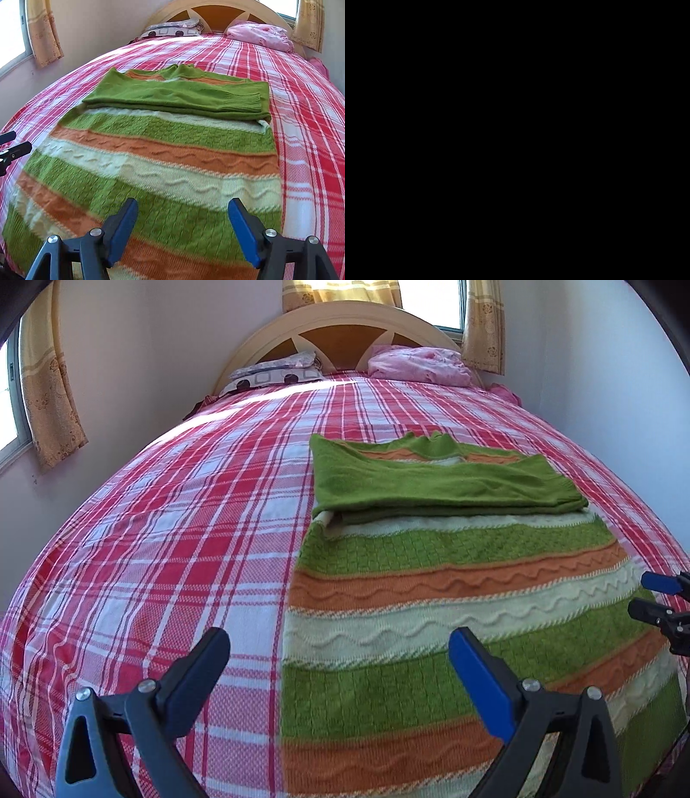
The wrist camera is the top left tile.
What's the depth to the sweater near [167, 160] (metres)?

Around 0.179 m

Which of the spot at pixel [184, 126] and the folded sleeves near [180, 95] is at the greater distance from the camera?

The folded sleeves near [180, 95]

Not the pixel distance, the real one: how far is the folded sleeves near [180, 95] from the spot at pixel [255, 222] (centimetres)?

Around 23.7 cm

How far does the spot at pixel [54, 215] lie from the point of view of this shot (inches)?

Around 5.5 in

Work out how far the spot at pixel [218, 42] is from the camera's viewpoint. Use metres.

Around 0.876 m

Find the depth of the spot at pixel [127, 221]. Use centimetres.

Around 8.6 cm

